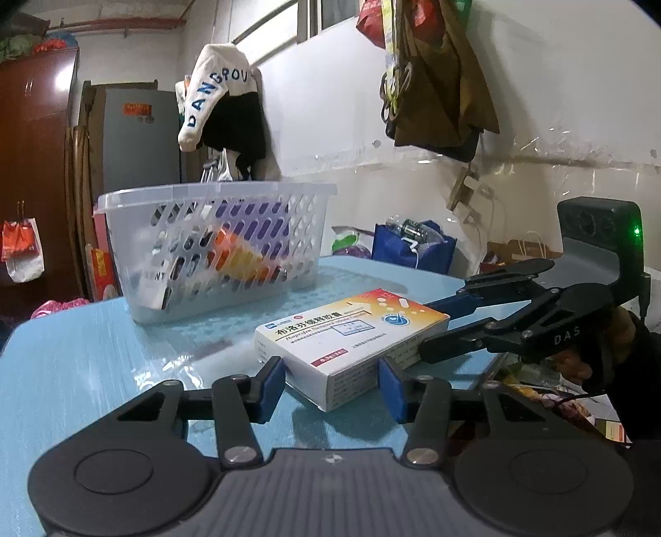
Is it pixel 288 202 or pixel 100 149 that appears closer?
pixel 288 202

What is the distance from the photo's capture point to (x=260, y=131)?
1.387 metres

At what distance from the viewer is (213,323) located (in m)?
0.274

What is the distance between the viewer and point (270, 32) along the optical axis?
47.19 inches

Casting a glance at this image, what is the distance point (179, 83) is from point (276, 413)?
199.8 cm

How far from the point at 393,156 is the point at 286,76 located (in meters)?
0.769

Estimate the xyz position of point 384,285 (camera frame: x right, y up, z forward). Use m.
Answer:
(0.071, 0.011, 0.393)

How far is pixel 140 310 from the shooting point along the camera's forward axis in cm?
26.0

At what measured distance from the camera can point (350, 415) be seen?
153mm

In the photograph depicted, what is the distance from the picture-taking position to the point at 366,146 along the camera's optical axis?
1035mm

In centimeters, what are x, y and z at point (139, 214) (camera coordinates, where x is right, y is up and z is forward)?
(-16.5, 6.9, 22.4)

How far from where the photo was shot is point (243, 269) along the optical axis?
317 millimetres

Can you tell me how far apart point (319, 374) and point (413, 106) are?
711 mm

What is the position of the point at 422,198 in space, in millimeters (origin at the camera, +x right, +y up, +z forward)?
(302, 312, 937)

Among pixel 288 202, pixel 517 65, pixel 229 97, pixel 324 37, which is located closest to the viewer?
pixel 288 202

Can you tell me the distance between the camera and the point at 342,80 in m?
1.017

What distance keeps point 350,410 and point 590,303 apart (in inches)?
6.47

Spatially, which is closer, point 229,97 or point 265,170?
point 229,97

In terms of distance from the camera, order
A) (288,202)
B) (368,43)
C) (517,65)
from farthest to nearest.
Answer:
(368,43) → (517,65) → (288,202)

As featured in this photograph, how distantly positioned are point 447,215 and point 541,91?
51.1cm

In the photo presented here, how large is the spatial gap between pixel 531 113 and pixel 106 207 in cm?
95.7

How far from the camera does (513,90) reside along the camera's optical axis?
618 millimetres

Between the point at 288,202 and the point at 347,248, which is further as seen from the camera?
the point at 347,248
